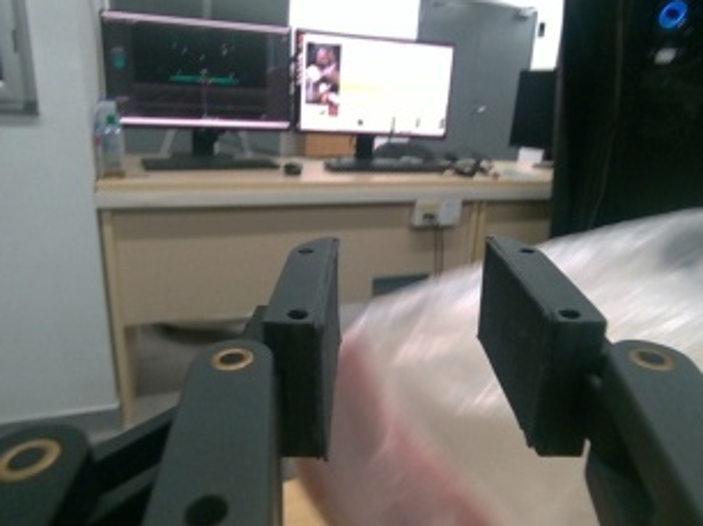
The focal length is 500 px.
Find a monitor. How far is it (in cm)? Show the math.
Pixel: (373, 81)
Endpoints: (298, 90), (447, 105)
Apparent span = √((447 - 298)² + (105 - 90)²) = 150 px
Real span ≈ 57.5 cm
Depth = focal length × real span / apparent span = 500 × 57.5 / 150 = 191.7 cm
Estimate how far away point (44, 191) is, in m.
1.227
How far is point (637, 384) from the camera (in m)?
0.065
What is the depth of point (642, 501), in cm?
6.1
